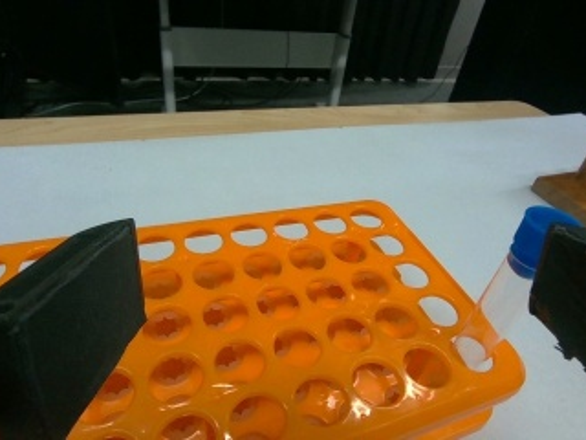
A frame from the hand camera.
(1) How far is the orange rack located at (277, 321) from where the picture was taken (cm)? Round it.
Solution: 16cm.
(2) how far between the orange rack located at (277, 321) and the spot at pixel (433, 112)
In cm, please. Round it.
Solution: 48cm.
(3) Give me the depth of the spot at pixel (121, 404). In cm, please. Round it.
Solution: 13cm.
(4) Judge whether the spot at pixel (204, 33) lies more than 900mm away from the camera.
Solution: Yes.
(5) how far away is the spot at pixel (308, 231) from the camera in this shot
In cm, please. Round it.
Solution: 21cm.
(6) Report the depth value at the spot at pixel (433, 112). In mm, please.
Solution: 556mm.
